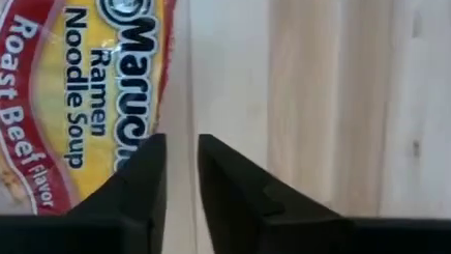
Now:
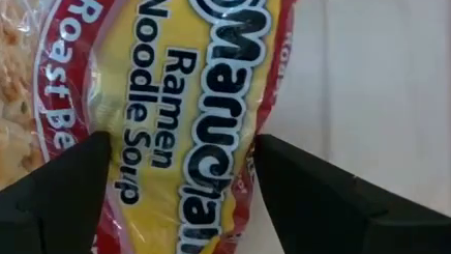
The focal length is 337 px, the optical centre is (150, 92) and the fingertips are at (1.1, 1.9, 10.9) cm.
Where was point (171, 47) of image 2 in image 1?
[92, 48]
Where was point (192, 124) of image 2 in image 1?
[116, 101]
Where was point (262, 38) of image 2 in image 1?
[154, 35]
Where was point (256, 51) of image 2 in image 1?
[151, 44]
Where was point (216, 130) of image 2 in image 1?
[133, 104]
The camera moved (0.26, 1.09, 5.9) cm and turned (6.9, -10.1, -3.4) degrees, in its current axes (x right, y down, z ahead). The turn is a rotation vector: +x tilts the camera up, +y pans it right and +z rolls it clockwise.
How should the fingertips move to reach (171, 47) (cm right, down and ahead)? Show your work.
Match in image 1: (92, 48)
Lens distortion: small
With the camera's turn undone = (92, 48) rotated by (-6.9, 10.1, 3.4) degrees = (154, 88)
Disparity in y = 88 - 47 = 41 px
Pixels from centre = 88 - 92 = -4 px
Depth = (focal length * move down - pixels from centre * move ahead) / disparity = (337 * 1.09 - (-4) * 5.9) / 41 = (367.33 - (-23.6)) / 41 = 390.93 / 41 = 9.5 cm
Right of the camera = (x - centre x) * depth / focal length = (171 - 150) * 9.5 / 337 = 0.6 cm
Down from the camera = (y - centre y) * depth / focal length = (47 - 92) * 9.5 / 337 = -1.3 cm
From the fingertips = (right, down, depth) - fingertips = (0.6, -1.3, 9.5) - (1.1, 1.9, 10.9) = (-0.5, -3.2, -1.4) cm
Would the fingertips close on that exact spot? no
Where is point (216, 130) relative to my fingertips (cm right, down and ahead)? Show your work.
Match in image 1: (133, 104)
Lens distortion: small, but the point shifts too little to triangulate reliably
Depth by eye ~ 9.4 cm
Right of the camera = (x - centre x) * depth / focal length = (216 - 150) * 9.4 / 337 = 1.8 cm
Down from the camera = (y - centre y) * depth / focal length = (130 - 92) * 9.4 / 337 = 1.1 cm
From the fingertips = (right, down, depth) - fingertips = (1.8, 1.1, 9.4) - (1.1, 1.9, 10.9) = (0.7, -0.8, -1.5) cm
Would the fingertips close on that exact spot? maybe
